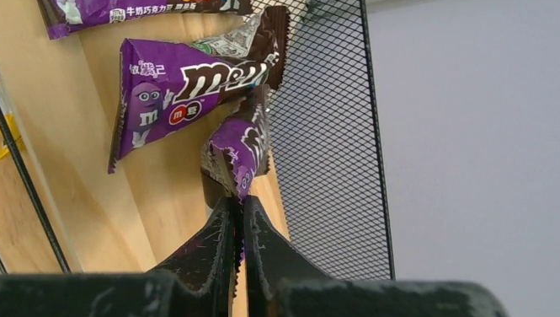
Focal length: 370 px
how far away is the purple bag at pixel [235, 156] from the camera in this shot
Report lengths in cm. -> Estimated at 13.8 cm.
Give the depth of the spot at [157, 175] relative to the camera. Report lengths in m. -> I'd estimate 0.189 m.
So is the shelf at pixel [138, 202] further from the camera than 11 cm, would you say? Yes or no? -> yes
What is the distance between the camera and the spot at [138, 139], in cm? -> About 16.3 cm.
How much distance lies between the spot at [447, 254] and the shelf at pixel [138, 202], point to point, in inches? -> Somewhere around 12.8 in.
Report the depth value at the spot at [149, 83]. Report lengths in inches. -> Roughly 5.8 in from the viewpoint.
